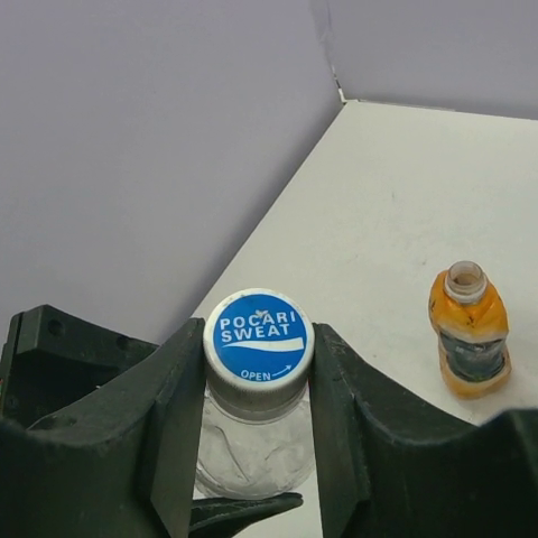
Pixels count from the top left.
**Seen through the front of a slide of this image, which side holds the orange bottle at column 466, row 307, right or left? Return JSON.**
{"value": "right"}

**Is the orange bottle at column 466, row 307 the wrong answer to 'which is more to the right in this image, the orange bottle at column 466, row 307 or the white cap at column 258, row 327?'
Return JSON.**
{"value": "no"}

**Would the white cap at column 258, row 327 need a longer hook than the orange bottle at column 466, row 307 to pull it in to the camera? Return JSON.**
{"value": "no"}

